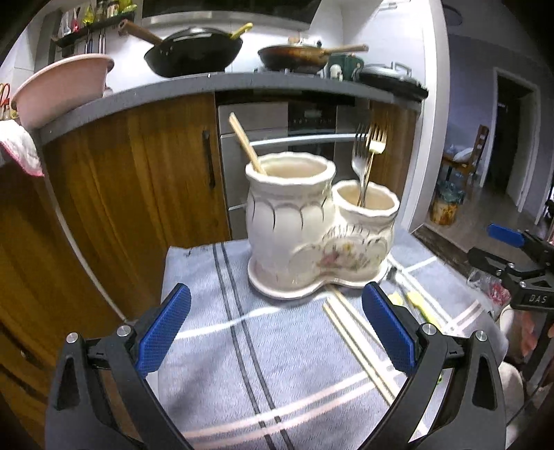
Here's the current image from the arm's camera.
distance the spot at pixel [163, 321] to the cream double holder near [311, 238] (cm): 14.3
distance the spot at pixel [399, 361] to the spot at pixel [407, 68] (cm): 113.3
distance the spot at pixel [196, 192] to the spot at pixel [396, 258] (cm): 47.9
distance the spot at pixel [305, 120] to the spot at pixel [354, 258] (cm): 50.4
camera-to-spot at pixel [407, 68] distance (cm): 63.4
range delta the spot at pixel [396, 258] minus the spot at pixel [354, 258] (cm): 8.6
viewer distance to the cream double holder near [311, 238] (cm): 19.1
the spot at pixel [399, 361] z-depth (cm): 6.1
